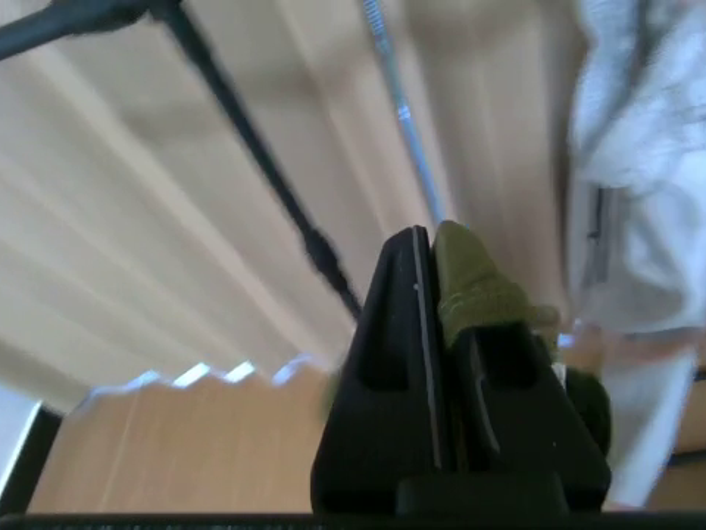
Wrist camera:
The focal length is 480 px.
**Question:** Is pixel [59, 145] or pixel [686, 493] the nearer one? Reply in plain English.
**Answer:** The nearer to the camera, of pixel [59, 145] and pixel [686, 493], is pixel [59, 145].

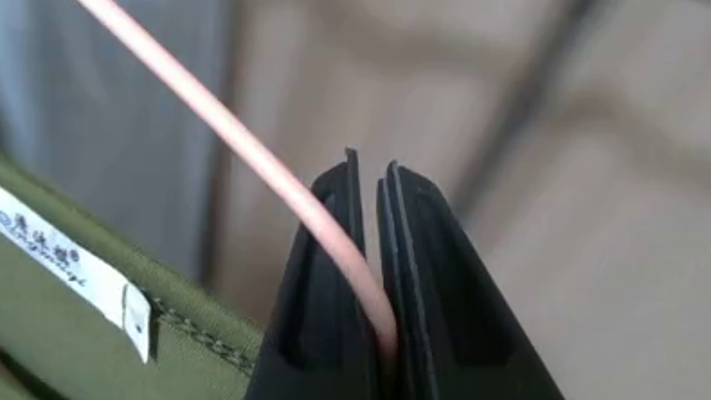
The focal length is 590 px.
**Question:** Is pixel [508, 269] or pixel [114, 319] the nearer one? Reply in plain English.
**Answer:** The nearer to the camera, of pixel [508, 269] and pixel [114, 319], is pixel [114, 319].

